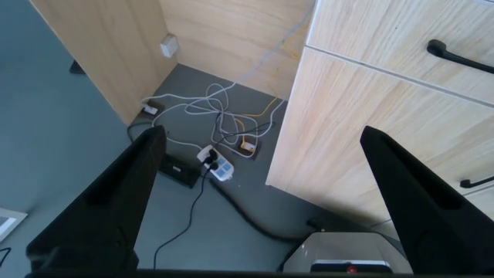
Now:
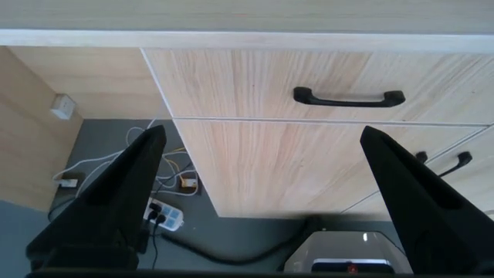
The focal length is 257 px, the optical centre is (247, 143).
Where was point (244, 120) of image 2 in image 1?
[364, 65]
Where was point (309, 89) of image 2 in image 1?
[445, 45]
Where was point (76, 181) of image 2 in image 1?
[156, 110]
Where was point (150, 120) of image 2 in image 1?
[232, 83]
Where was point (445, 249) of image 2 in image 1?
on the gripper
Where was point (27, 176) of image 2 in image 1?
[126, 90]
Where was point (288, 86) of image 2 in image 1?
[426, 37]
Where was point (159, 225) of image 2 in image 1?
[210, 170]
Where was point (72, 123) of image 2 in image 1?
[169, 63]
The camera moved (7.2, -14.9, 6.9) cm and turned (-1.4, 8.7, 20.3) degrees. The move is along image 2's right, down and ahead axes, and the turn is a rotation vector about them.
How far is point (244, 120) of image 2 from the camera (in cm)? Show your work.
In image 1: (364, 65)
Lens distortion: small
Corrected for the turn = (364, 65) rotated by (1.4, -8.7, -20.3) degrees = (288, 34)
Shift in y = 34 - 120 = -86 px
Pixels from centre = 34 - 143 = -109 px
Depth = (focal length × move down - pixels from centre × move ahead) / shift = (257 × (-14.9) - (-109) × 6.9) / (-86) = (-3829.3 - (-752.1)) / (-86) = -3077.2 / (-86) = 35.8 cm
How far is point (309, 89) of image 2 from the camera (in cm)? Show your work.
In image 1: (445, 45)
Lens distortion: small
Corrected for the turn = (445, 45) rotated by (1.4, -8.7, -20.3) degrees = (349, -5)
Shift in y = -5 - 89 = -94 px
Pixels from centre = -5 - 143 = -148 px
Depth = (focal length × move down - pixels from centre × move ahead) / shift = (257 × (-14.9) - (-148) × 6.9) / (-94) = (-3829.3 - (-1021.2)) / (-94) = -2808.1 / (-94) = 29.9 cm
